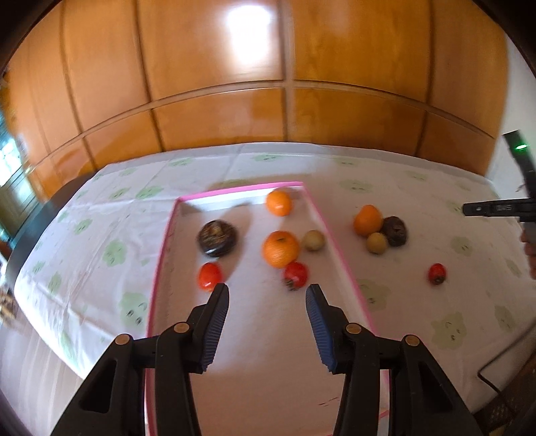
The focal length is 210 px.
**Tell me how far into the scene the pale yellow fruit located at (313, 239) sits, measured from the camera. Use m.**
0.223

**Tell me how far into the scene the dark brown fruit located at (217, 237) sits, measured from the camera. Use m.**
0.222

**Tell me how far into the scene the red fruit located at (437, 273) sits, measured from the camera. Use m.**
0.179

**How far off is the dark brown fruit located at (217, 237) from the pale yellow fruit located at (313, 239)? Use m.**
0.105

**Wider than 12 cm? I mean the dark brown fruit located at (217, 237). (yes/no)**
no

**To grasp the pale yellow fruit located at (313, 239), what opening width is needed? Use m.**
0.026

